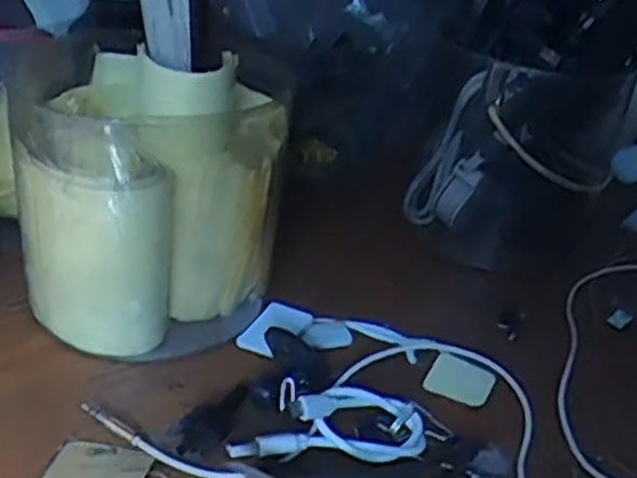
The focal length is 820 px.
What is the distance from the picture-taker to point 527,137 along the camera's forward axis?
0.442m

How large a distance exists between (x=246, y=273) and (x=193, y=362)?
54 millimetres

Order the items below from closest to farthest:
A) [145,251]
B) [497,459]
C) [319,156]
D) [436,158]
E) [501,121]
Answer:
[497,459]
[145,251]
[501,121]
[436,158]
[319,156]

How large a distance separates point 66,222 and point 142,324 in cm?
6.4

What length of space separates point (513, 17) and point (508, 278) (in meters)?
0.158

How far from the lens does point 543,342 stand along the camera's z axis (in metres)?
0.432

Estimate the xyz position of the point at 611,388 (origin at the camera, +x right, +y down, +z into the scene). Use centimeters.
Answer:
(14.3, 7.3, 39.8)

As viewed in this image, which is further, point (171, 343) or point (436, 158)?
point (436, 158)

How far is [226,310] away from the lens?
1.394 feet

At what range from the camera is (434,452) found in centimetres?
35.6

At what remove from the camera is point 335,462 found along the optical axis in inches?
13.52

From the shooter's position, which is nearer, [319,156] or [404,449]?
[404,449]

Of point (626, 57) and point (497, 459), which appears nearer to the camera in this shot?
point (497, 459)

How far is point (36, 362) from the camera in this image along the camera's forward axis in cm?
38.7

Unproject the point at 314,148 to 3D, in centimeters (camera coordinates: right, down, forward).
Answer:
(-0.3, -6.1, 55.5)

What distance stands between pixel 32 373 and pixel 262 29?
11.59 inches

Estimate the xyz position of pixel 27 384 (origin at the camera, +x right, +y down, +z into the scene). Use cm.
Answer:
(-13.1, 6.6, 37.3)

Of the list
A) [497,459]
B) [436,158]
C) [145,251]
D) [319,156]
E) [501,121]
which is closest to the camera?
[497,459]

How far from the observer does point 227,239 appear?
1.333 ft

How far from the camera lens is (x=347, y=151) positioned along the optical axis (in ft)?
1.801

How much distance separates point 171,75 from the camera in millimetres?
374

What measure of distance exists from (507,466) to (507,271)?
0.169m

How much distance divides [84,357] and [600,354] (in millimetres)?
258
